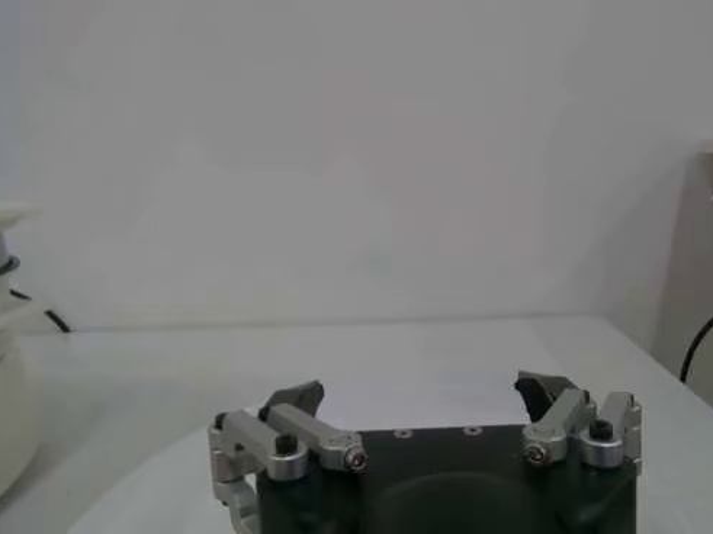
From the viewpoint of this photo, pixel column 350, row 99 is 22.5 in away.
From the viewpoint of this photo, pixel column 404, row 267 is 24.4 in away.
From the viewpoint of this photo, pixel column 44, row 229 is 25.9 in away.
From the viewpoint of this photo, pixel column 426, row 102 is 22.2 in away.
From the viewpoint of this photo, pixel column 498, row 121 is 22.0 in away.
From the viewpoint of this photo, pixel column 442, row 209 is 23.4 in away.
